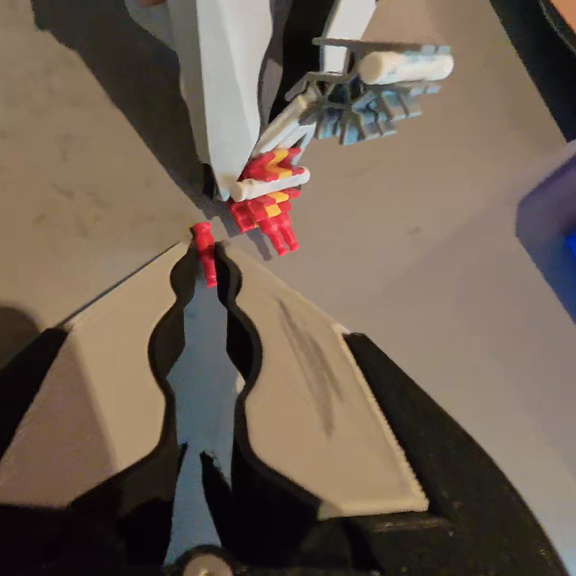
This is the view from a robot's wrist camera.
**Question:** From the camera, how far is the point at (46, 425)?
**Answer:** 2.7 inches

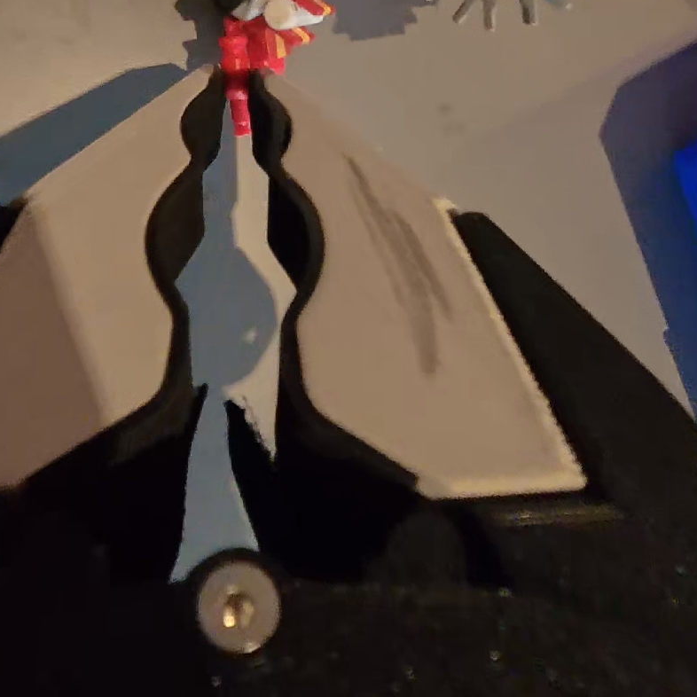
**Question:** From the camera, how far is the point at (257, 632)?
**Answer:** 2.3 inches

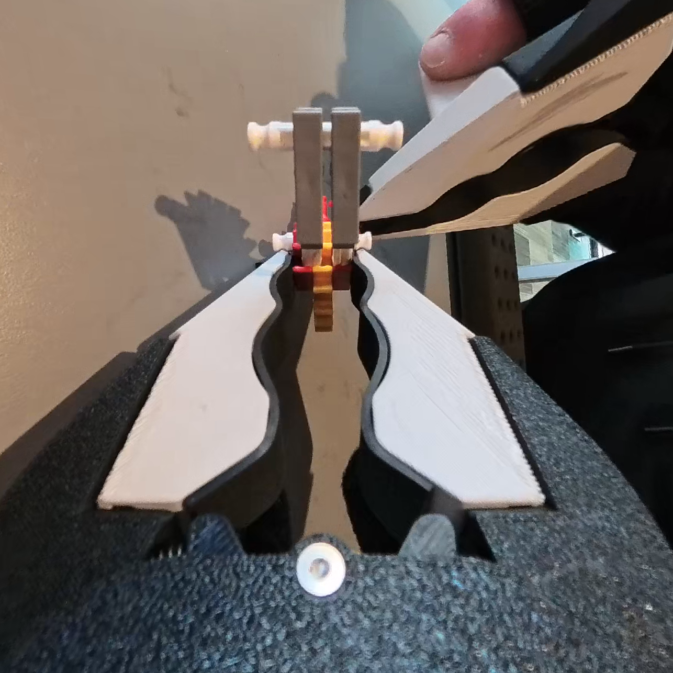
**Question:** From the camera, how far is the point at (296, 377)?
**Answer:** 6.2 inches

